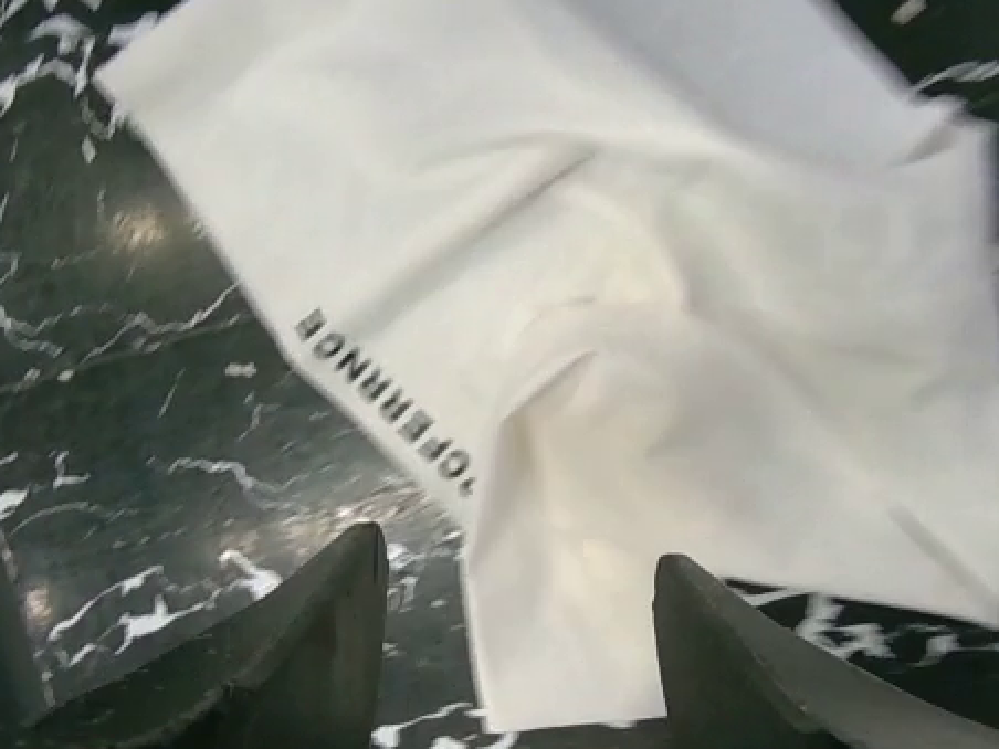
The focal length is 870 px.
Is the target, the cloth at column 580, row 197, left or right of where the fingers are? Right.
What forward advance puts the fingertips level with the cloth at column 580, row 197? Approx. 120 mm.
